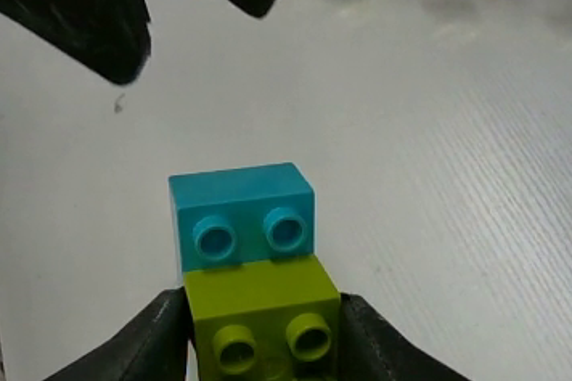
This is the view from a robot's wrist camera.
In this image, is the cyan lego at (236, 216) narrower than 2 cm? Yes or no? no
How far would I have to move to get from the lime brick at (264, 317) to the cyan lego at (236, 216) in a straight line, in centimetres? ~2.4 cm
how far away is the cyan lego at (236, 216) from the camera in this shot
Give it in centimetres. I'd estimate 14.1 cm.
